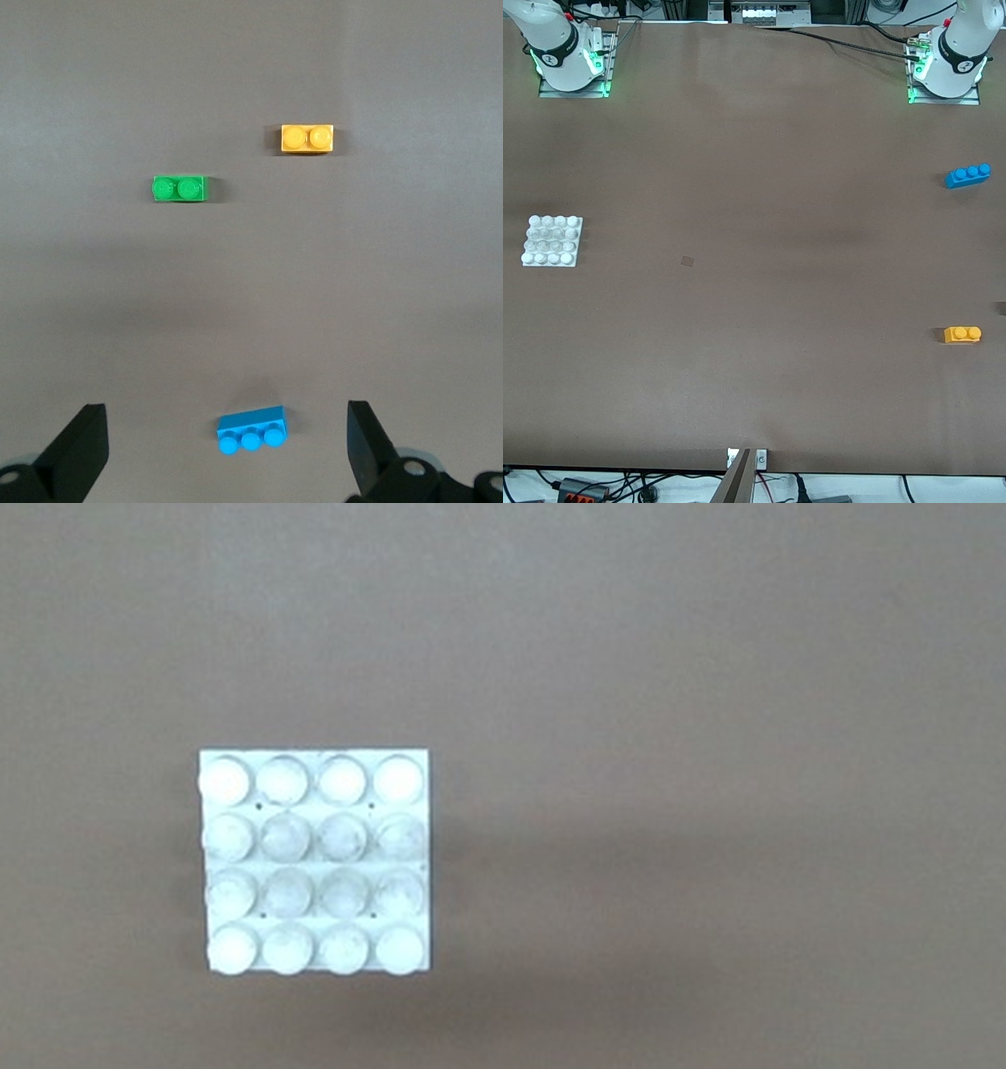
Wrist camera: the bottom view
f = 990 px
Query: Does the white plate at (316, 865) measure wider than 0.25m across? Reply YES or NO.
Result: NO
